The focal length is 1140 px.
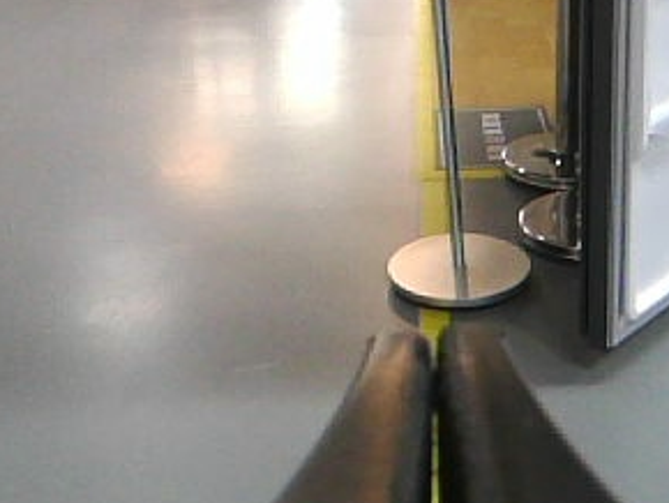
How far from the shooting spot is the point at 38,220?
2.572 meters

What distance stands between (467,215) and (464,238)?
21.3cm

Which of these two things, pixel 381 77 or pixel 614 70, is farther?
pixel 381 77

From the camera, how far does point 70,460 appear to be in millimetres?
1745

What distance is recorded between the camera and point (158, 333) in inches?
81.56

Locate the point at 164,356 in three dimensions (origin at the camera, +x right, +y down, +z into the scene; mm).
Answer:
(-283, 173, 1992)

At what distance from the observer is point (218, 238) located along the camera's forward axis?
2.408 m

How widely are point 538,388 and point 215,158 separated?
4.204ft

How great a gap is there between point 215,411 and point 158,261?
580mm

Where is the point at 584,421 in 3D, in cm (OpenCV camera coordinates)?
(37.4, 25.3, 172.8)

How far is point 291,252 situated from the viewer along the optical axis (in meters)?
2.322

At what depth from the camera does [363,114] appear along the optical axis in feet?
10.117

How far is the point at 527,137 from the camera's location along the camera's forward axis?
9.113 ft

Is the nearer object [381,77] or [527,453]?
[527,453]

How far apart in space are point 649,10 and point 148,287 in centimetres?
111.6

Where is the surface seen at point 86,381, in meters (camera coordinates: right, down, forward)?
(-0.399, 0.207, 1.942)

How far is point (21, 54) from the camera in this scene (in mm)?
3868

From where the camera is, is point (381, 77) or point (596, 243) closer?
point (596, 243)

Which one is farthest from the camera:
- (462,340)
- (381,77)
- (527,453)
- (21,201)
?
(381,77)

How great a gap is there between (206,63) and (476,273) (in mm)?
1790

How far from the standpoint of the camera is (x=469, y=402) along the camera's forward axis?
0.099 metres

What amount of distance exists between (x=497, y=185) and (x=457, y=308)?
607mm

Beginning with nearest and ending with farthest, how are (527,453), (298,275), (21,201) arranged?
1. (527,453)
2. (298,275)
3. (21,201)
